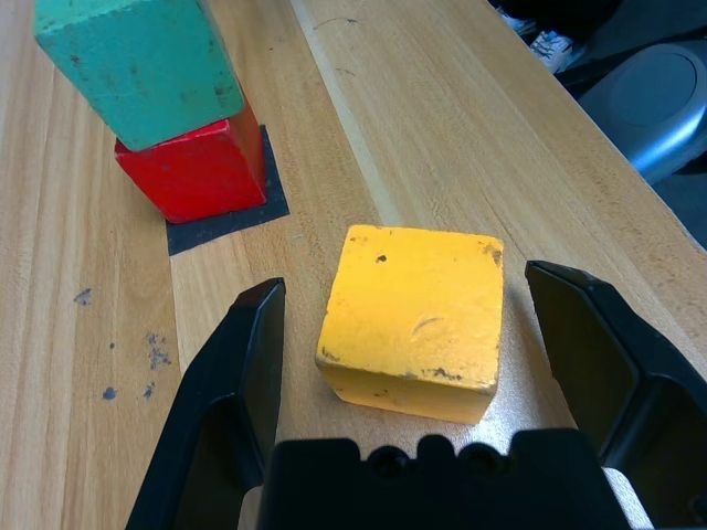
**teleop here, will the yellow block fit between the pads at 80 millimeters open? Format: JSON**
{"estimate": true}

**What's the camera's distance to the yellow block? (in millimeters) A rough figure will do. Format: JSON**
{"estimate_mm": 102}

